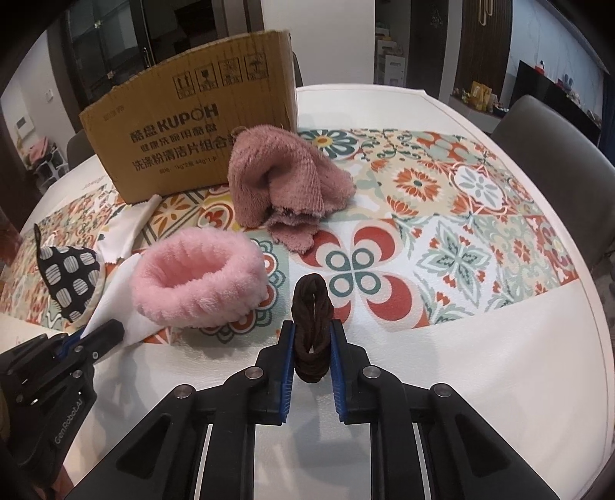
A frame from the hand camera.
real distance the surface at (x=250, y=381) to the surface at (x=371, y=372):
41 millimetres
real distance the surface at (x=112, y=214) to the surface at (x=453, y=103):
2622 millimetres
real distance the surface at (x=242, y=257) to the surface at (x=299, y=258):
66 millimetres
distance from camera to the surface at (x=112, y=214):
245 millimetres
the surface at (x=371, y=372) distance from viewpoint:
74 millimetres
